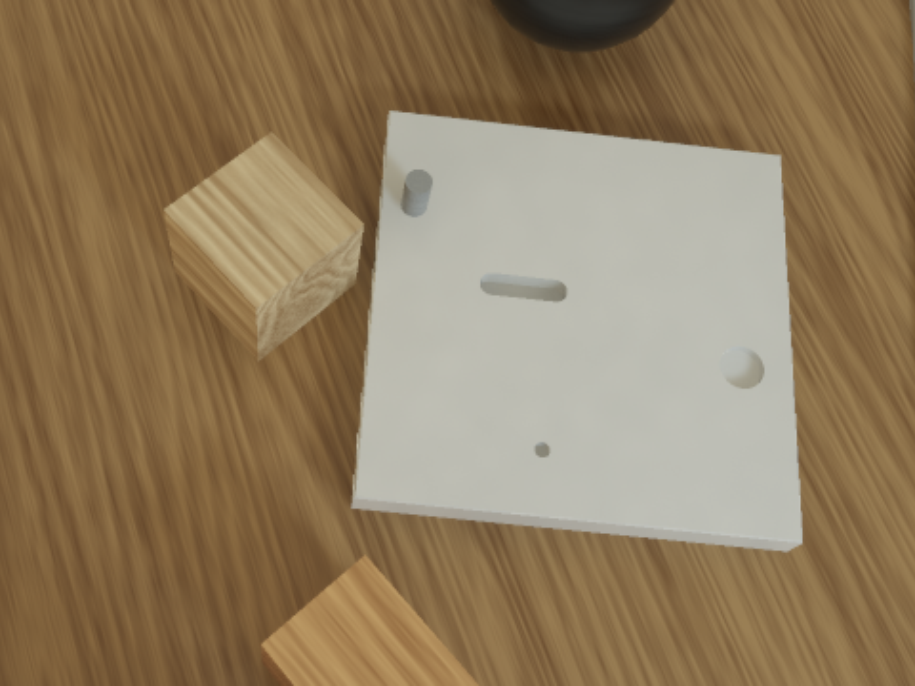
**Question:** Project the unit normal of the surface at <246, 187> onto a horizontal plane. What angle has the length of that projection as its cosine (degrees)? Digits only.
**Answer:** 90

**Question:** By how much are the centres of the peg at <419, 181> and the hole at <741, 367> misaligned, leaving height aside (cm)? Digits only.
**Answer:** 10

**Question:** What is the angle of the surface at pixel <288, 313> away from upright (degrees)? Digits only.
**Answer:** 0

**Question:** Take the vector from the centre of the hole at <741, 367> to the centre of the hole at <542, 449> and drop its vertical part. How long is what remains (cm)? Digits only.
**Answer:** 6

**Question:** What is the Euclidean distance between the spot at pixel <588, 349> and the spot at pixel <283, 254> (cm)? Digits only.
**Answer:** 9

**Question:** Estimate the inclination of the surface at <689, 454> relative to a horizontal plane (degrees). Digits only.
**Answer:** 0

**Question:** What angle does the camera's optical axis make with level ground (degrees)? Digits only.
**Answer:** 66

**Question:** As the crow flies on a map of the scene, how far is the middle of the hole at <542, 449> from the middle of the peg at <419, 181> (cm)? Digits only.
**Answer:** 8

